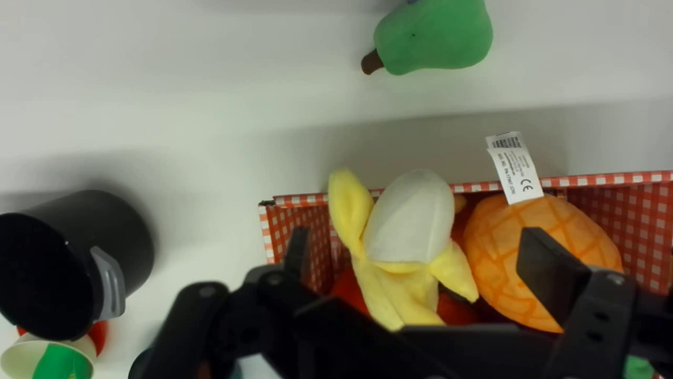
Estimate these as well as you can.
How far is the red-checkered box at pixel [614, 179] from where the picture was taken?
A. 0.13 meters
B. 0.24 meters
B
Camera-to-point at [603, 291] range?
A. 0.11 meters
B. 0.05 meters
A
Judging from the image, how far is the banana plush toy at pixel [396, 274] from the point at [195, 201]?
A. 0.24 meters
B. 0.12 meters
A
how far away is the banana plush toy at pixel [396, 274] from the camera in this shot
A. 0.63 meters
B. 0.37 meters
C. 1.06 meters
D. 0.22 meters
D
From the viewpoint of this shot, is the point at [277, 20] under 0.19 meters away?
A. No
B. Yes
A
Can you tell how far the point at [145, 337] is from the camera?
A. 0.42 meters
B. 0.20 meters
C. 0.09 meters
A
depth of the point at [0, 96]
A. 0.61 meters
B. 0.37 meters
C. 1.01 meters
D. 0.23 meters
B
